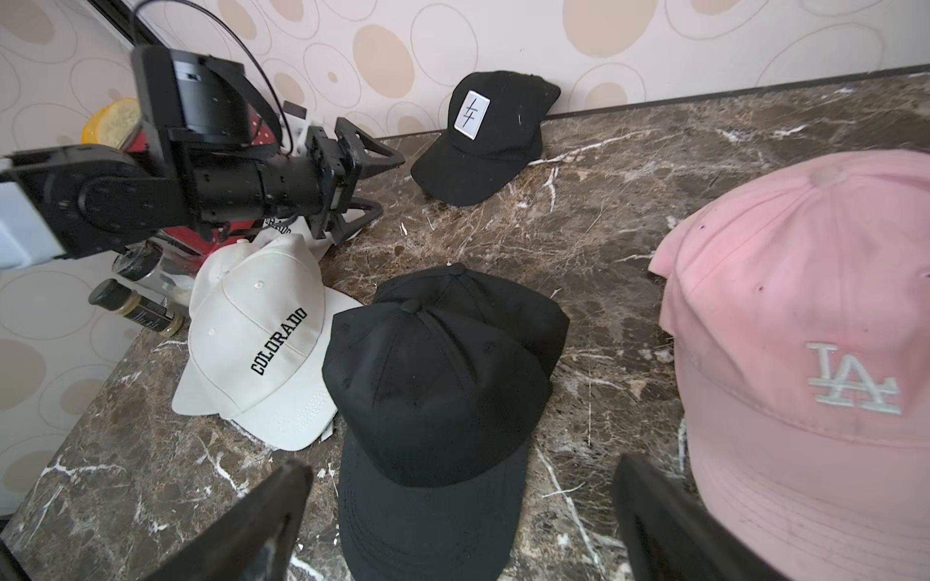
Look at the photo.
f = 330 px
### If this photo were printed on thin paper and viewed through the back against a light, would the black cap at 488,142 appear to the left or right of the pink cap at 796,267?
right

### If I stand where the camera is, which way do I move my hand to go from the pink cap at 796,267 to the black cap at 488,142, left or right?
left

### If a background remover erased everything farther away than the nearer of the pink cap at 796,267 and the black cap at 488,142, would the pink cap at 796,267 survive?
yes

